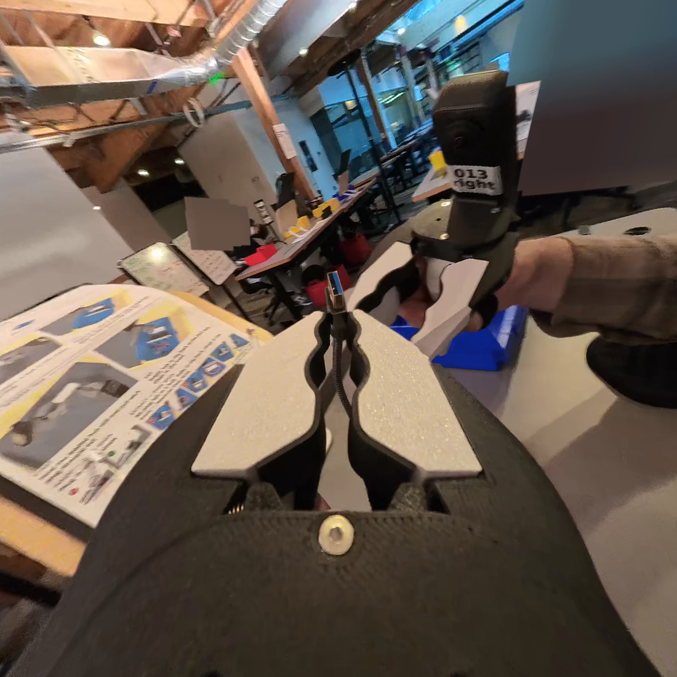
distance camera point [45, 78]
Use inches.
Estimated at 89 in.
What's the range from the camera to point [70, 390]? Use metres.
It's 0.34 m away.
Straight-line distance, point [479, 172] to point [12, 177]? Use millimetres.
5184 mm or so.
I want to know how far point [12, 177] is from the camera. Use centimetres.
Around 325 cm.
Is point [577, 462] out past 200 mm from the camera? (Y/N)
Y
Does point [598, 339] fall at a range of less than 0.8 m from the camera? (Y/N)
Y
